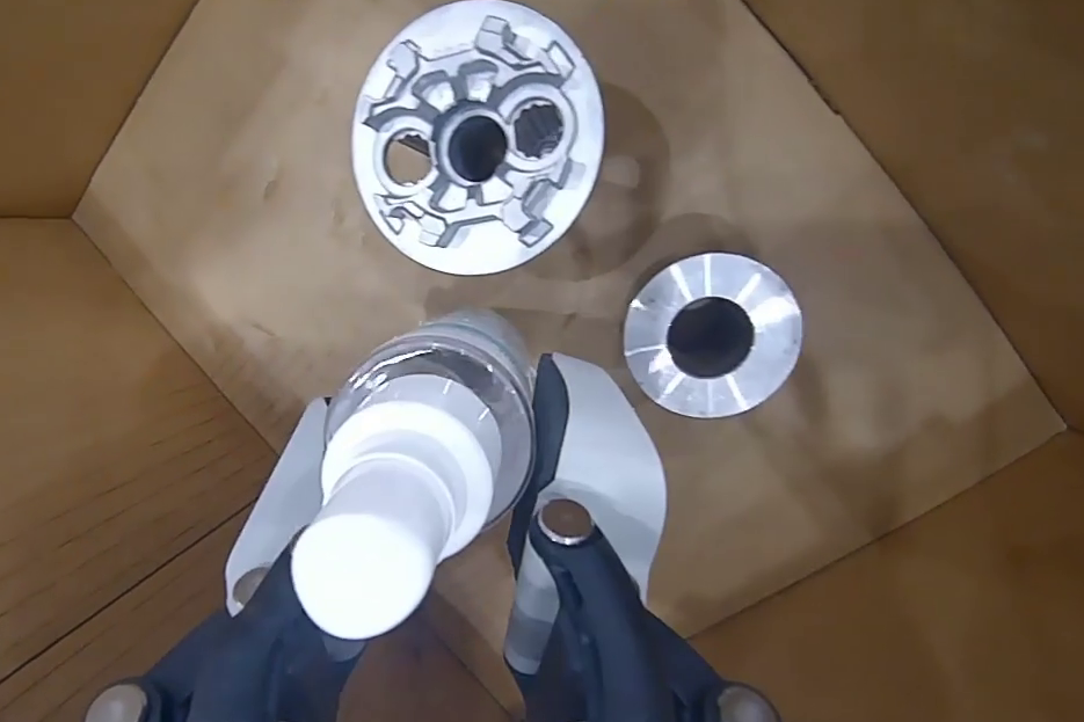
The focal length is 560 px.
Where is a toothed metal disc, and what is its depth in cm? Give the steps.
Position in the image: (485, 230)
Endpoints: (351, 137), (604, 137)
Apparent span = 604 - 351 = 253 px
Real span ≈ 6.0 cm
Depth = focal length * real span / apparent span = 560 * 6.0 / 253 = 13.3 cm
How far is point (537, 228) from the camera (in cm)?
13.0
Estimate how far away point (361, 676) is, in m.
0.199
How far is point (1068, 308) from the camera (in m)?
0.114
